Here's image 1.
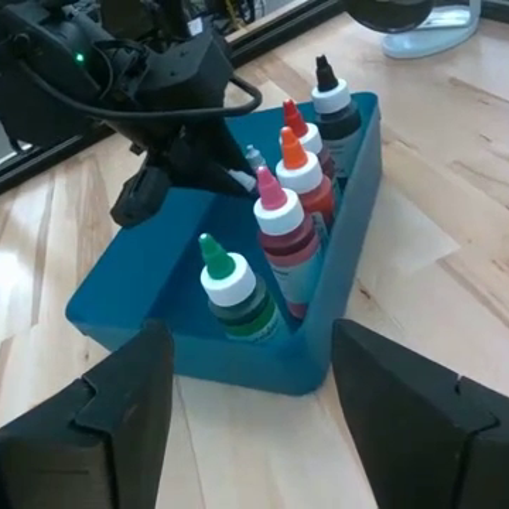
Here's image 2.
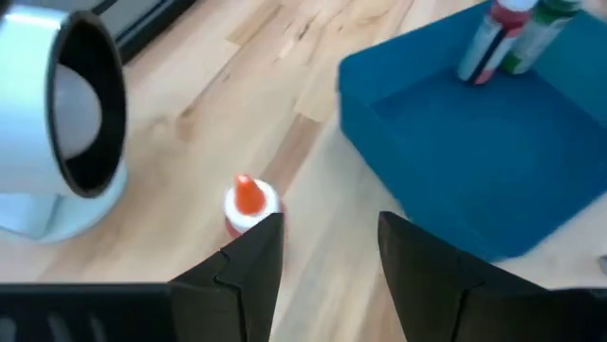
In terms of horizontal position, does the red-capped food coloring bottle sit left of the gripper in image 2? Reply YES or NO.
NO

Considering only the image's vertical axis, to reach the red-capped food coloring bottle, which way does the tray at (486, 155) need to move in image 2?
up

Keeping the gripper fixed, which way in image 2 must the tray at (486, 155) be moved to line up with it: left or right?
left

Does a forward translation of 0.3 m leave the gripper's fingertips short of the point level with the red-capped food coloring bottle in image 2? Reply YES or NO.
NO

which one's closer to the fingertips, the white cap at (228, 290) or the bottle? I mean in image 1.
white cap

